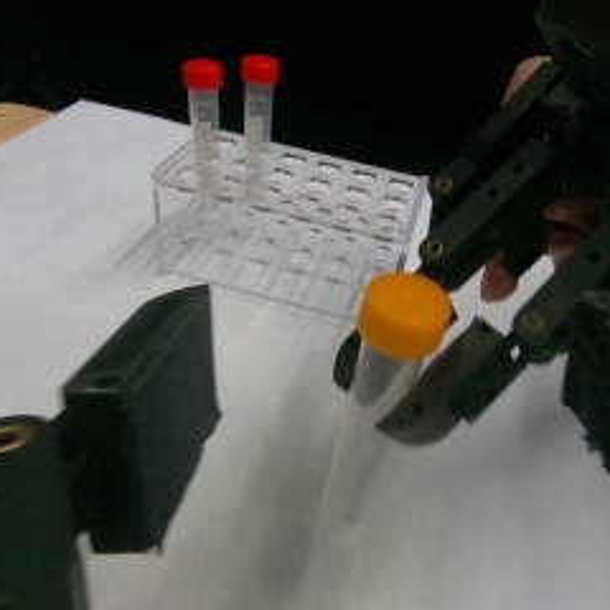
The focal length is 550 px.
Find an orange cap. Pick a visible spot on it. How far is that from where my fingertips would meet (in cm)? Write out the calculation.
Where the fingertips would meet: pixel (391, 337), depth ≈ 11.2 cm
Orange cap: pixel (405, 311), depth ≈ 12.7 cm
Ahead = object depth - fingertip depth = 12.7 - 11.2 = 1.5 cm
Right of the fingertips ≈ 0.5 cm
Down from the fingertips ≈ -0.5 cm
Distance = √(ahead² + right² + down²) = √(1.5² + 0.5² + (-0.5)²) = 1.7 cm
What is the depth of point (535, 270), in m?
0.419
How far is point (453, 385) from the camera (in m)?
0.141
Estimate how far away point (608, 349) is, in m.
0.086
